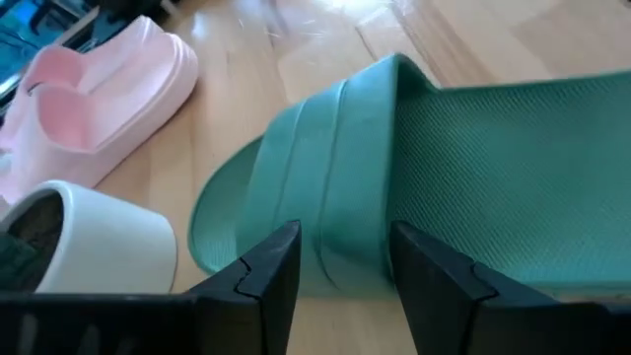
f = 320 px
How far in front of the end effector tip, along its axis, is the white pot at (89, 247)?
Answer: Around 2.2 in to go.
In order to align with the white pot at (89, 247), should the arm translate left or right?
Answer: Going by the photo, left.
